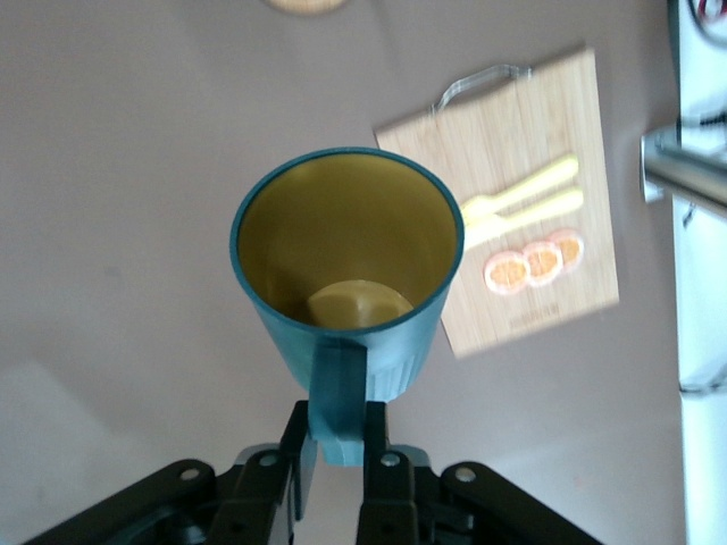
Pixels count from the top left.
width of the cup in scene	2.9 inches
camera-to-cup distance	9.5 inches
